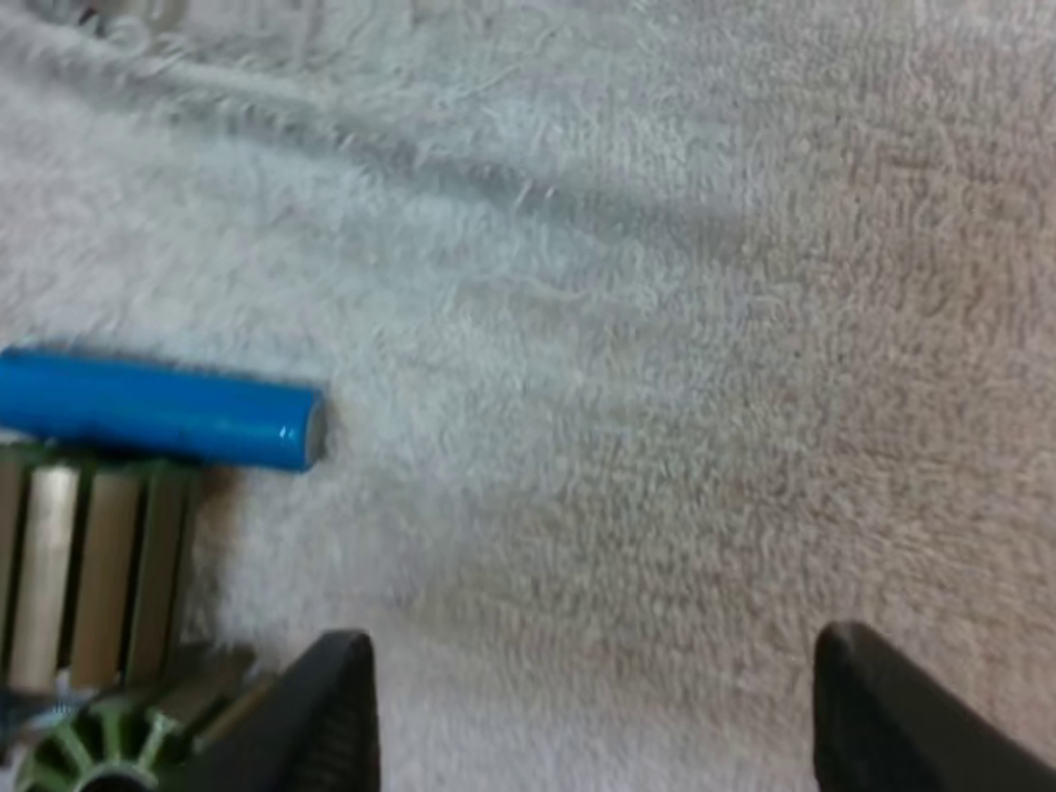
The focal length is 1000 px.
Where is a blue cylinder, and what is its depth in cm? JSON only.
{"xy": [157, 411], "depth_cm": 20.1}
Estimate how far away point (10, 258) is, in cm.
21.7
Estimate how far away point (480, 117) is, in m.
0.212
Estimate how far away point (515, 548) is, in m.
0.216
